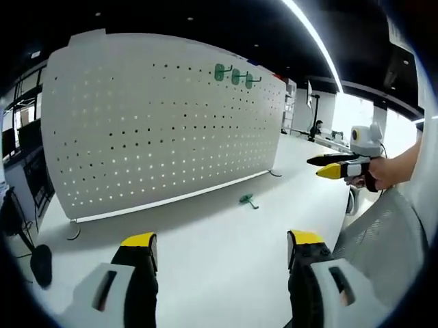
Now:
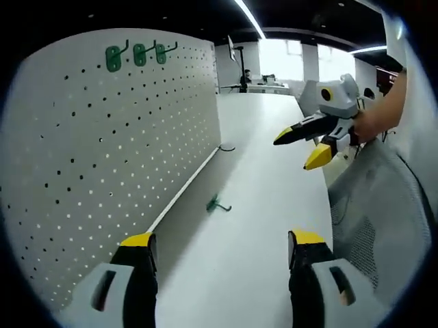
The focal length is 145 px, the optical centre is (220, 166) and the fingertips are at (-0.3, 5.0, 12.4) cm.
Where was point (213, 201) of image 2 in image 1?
[247, 197]
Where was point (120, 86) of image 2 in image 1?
[219, 91]
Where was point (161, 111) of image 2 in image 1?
[238, 121]
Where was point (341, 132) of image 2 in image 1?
[354, 161]
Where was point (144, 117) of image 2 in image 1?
[224, 120]
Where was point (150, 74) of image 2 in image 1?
[238, 92]
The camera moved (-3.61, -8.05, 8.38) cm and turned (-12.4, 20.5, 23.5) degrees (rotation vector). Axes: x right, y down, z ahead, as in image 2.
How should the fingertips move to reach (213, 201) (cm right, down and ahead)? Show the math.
In image 1: (247, 197)
Lens distortion: small
With the camera's turn undone = (247, 197) rotated by (12.4, -20.5, -23.5) degrees = (199, 163)
Disparity in y = 163 - 201 = -38 px
Pixels from centre = 163 - 166 = -3 px
Depth = (focal length · move down - pixels from centre · move ahead) / disparity = (145 · (-8.05) - (-3) · 8.38) / (-38) = (-1167.25 - (-25.14)) / (-38) = -1142.11 / (-38) = 30.1 cm
Right of the camera = (x - centre x) · depth / focal length = (213 - 220) · 30.1 / 145 = -1.5 cm
Down from the camera = (y - centre y) · depth / focal length = (201 - 166) · 30.1 / 145 = 7.3 cm
From the fingertips = (right, down, depth) - fingertips = (-1.5, 7.3, 30.1) - (-0.3, 5.0, 12.4) = (-1.2, 2.3, 17.7) cm
Between the fingers? no
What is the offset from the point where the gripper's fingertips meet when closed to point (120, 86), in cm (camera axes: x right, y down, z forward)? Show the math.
In image 1: (219, 91)
Lens distortion: too large to triangulate
Depth ≈ 15.1 cm
Right of the camera ≈ -14.7 cm
Down from the camera ≈ -11.9 cm
From the fingertips = (right, down, depth) - fingertips = (-14.7, -11.9, 15.1) - (-0.3, 5.0, 12.4) = (-14.4, -16.9, 2.7) cm
Between the fingers? no
